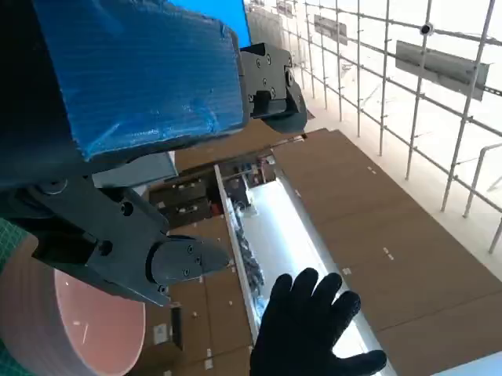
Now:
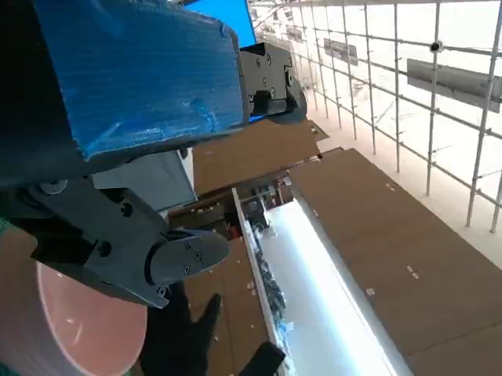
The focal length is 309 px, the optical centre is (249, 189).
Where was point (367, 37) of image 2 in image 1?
[358, 15]
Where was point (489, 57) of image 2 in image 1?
[477, 43]
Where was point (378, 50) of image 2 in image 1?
[368, 30]
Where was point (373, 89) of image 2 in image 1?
[361, 71]
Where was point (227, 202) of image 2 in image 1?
[208, 179]
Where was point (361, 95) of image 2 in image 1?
[348, 76]
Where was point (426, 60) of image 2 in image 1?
[415, 43]
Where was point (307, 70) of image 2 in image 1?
[296, 47]
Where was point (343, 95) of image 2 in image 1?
[331, 76]
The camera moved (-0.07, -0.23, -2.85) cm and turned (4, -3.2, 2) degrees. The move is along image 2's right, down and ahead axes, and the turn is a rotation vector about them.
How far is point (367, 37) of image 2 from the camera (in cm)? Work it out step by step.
Match in image 1: (358, 15)
Lens distortion: small
Without the rotation = (358, 15) rotated by (-4, 3.2, -2) degrees = (368, 35)
Disparity in y = 35 − 37 = -2 px, too small to triangulate
Depth ≈ 339.4 cm
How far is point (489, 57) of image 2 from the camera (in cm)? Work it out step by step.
Match in image 1: (477, 43)
Lens distortion: small
Without the rotation = (477, 43) rotated by (-4, 3.2, -2) degrees = (492, 55)
Disparity in x = 492 − 489 = 3 px, too small to triangulate
Depth ≈ 220.1 cm
